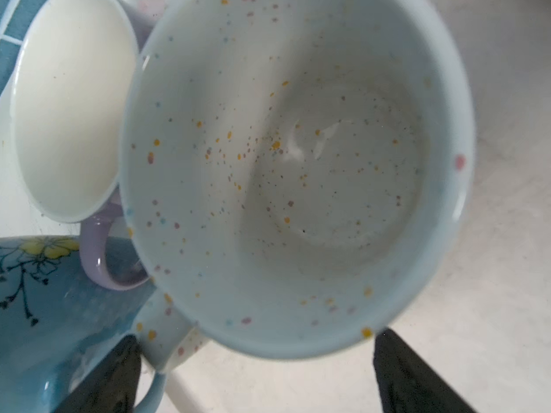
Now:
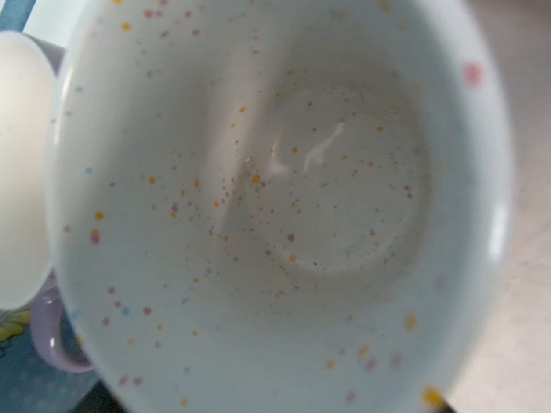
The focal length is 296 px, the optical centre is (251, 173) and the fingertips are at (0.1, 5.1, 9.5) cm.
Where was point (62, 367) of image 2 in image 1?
[104, 285]
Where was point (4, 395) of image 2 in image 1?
[58, 300]
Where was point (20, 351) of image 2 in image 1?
[69, 268]
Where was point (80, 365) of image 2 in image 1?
[120, 284]
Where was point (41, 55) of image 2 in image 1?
[118, 7]
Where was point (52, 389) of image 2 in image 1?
[95, 304]
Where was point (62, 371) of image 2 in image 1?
[103, 289]
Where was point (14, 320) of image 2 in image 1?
[60, 245]
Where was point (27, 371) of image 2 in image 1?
[76, 285]
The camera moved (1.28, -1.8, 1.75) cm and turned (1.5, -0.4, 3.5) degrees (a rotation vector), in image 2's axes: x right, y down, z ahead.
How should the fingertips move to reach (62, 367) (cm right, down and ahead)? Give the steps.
In image 1: (104, 285)
Lens distortion: small
Without the rotation = (104, 285) rotated by (-1.5, 0.4, -3.5) degrees = (112, 302)
Disparity in y = 302 - 367 = -65 px
Pixels from centre = 302 - 173 = 129 px
Depth = (focal length × move down - pixels from centre × move ahead) / disparity = (296 × (-1.8) - 129 × 1.75) / (-65) = (-532.8 - 225.75) / (-65) = -758.55 / (-65) = 11.7 cm
Right of the camera ≈ -7.5 cm
Down from the camera ≈ 7.1 cm
From the fingertips = (right, down, depth) - fingertips = (-7.5, 7.1, 11.7) - (0.1, 5.1, 9.5) = (-7.6, 2.0, 2.2) cm
Is that point where the fingertips would close? no
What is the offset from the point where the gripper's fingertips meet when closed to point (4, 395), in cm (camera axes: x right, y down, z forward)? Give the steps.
In image 1: (58, 300)
Lens distortion: small
Without the rotation = (58, 300) rotated by (-1.5, 0.4, -3.5) degrees = (67, 320)
Disparity in y = 320 - 395 = -75 px
Pixels from centre = 320 - 173 = 147 px
Depth = (focal length × move down - pixels from centre × move ahead) / disparity = (296 × (-1.8) - 147 × 1.75) / (-75) = (-532.8 - 257.25) / (-75) = -790.05 / (-75) = 10.5 cm
Right of the camera ≈ -8.8 cm
Down from the camera ≈ 7.3 cm
From the fingertips = (right, down, depth) - fingertips = (-8.8, 7.3, 10.5) - (0.1, 5.1, 9.5) = (-8.9, 2.2, 1.0) cm
Is that point where the fingertips would close? no
